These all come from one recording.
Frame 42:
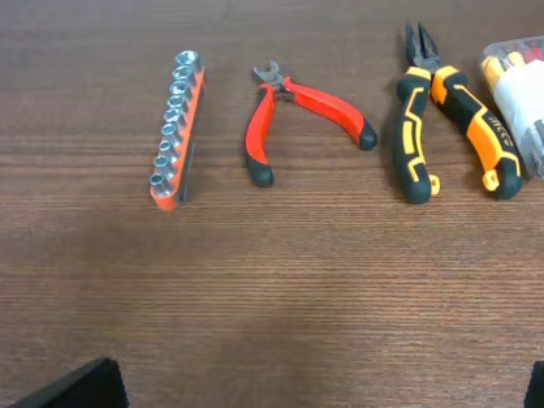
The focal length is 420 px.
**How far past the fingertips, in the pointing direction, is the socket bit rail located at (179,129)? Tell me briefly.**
7.5 inches forward.

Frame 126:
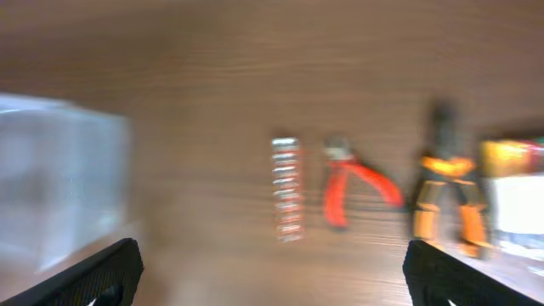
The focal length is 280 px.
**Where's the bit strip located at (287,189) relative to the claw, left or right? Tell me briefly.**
Confirmed: right.

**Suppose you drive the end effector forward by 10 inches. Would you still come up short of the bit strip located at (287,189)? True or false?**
False

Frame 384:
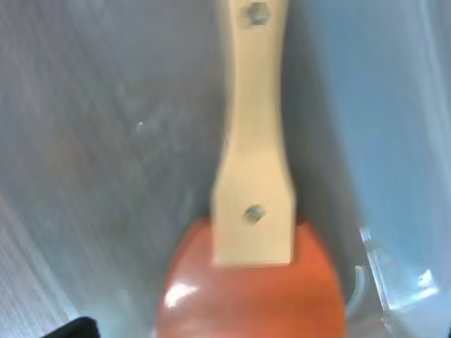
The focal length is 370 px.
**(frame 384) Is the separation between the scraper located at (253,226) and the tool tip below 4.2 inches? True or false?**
True

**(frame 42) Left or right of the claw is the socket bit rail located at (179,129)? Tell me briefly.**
Left, judging by the image.

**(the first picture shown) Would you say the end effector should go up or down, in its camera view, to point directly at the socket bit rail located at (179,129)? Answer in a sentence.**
Go up.

